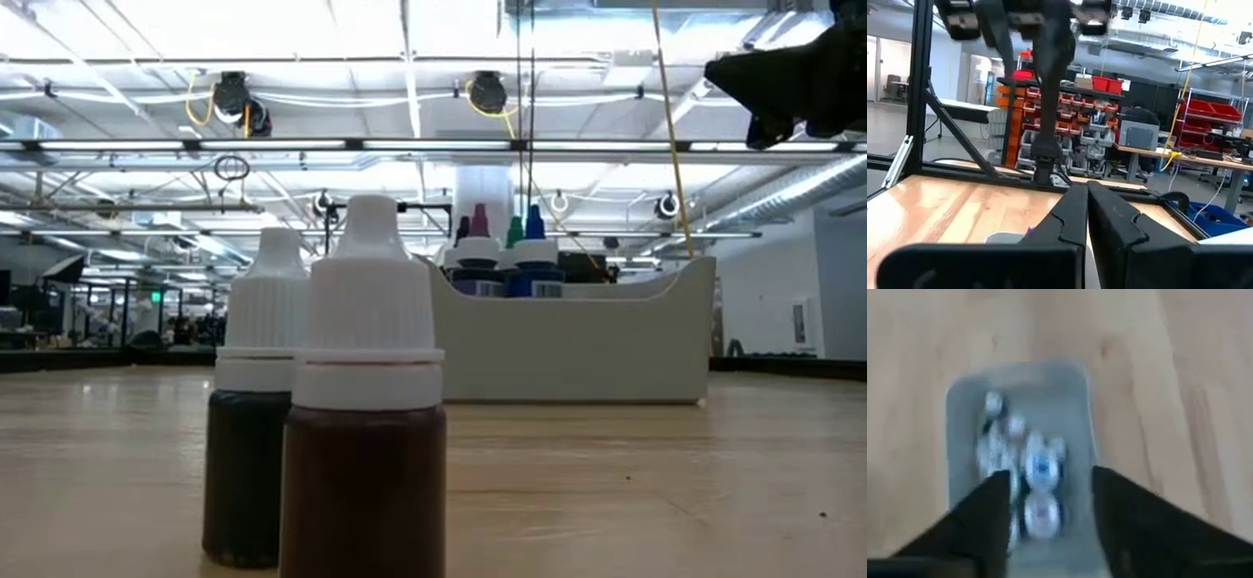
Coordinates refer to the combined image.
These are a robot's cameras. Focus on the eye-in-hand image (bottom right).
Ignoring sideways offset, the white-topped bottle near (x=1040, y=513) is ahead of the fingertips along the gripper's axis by 20.9 cm.
